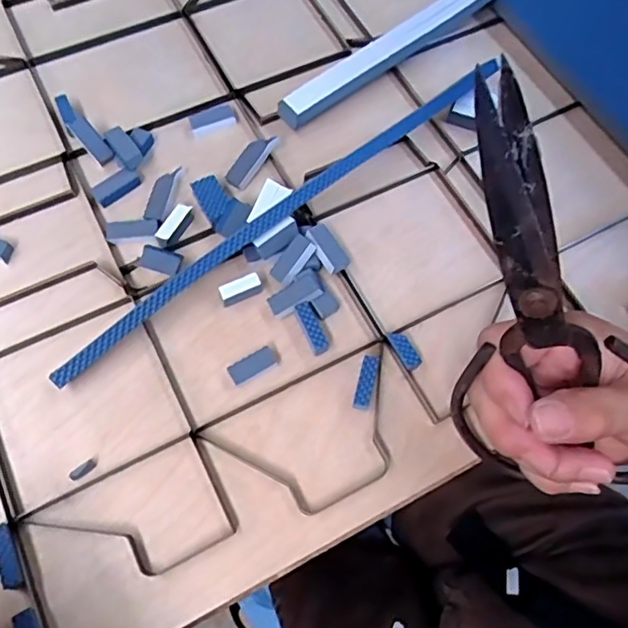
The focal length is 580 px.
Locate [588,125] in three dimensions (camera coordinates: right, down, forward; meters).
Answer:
(0.189, -0.130, 0.399)

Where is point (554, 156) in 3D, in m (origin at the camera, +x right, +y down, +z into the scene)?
(0.159, -0.104, 0.382)

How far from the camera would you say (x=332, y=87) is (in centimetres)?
38.1

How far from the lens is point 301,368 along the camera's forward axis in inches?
12.65

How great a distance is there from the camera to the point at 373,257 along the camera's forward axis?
35.0 centimetres

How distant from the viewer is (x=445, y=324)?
13.07 inches

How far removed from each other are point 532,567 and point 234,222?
34.3 cm

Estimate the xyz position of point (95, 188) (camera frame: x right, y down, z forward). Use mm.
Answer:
(-136, -78, 361)

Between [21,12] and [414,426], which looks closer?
[414,426]

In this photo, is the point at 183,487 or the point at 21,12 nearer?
the point at 183,487

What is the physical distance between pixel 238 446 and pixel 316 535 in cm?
5.9

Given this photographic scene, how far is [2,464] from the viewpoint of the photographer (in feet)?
0.948

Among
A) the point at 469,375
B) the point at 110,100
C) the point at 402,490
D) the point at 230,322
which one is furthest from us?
the point at 110,100

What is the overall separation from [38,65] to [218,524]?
13.18 inches

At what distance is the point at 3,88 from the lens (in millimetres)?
391

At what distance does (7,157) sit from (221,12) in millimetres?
189

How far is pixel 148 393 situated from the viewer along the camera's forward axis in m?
0.310

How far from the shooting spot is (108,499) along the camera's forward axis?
28.9cm

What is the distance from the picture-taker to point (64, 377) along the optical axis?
0.992ft

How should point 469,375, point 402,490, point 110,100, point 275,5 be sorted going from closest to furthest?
point 469,375 < point 402,490 < point 110,100 < point 275,5

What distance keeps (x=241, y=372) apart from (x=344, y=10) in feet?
0.951

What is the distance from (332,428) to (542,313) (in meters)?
0.130

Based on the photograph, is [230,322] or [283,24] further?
[283,24]
